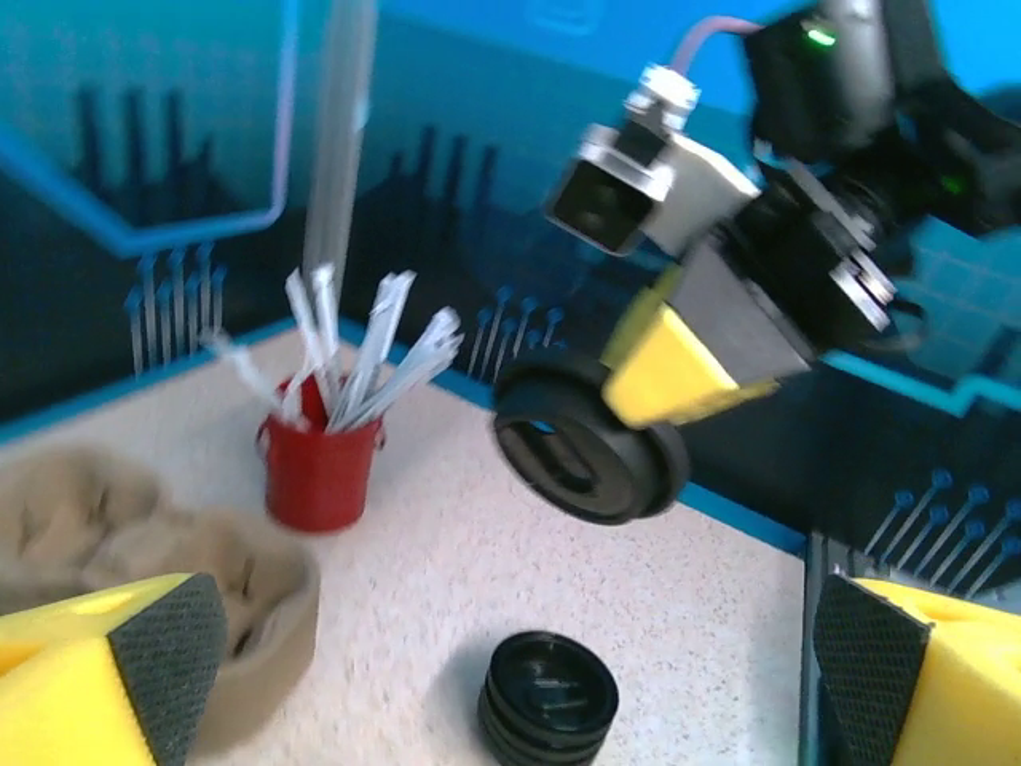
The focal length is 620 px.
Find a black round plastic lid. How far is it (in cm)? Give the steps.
Position in the image: (551, 687)
Edge pixels: (492, 658), (614, 719)
Size in the image = √((614 - 492)² + (719 - 658)²) = 136 px
True size ≈ 8.8 cm
Depth = focal length × true size / size in the image = 620 × 8.8 / 136 = 40.1 cm
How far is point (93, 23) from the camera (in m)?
0.514
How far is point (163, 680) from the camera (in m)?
0.079
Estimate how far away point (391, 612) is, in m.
0.501
